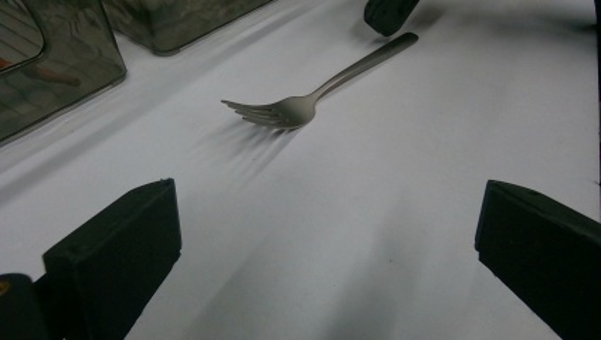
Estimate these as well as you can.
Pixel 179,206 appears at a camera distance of 5 inches.
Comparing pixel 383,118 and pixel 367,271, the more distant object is pixel 383,118.
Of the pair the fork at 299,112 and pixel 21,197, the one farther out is the fork at 299,112.
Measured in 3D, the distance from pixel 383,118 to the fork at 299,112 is 2 inches.
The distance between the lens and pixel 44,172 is 6 inches.
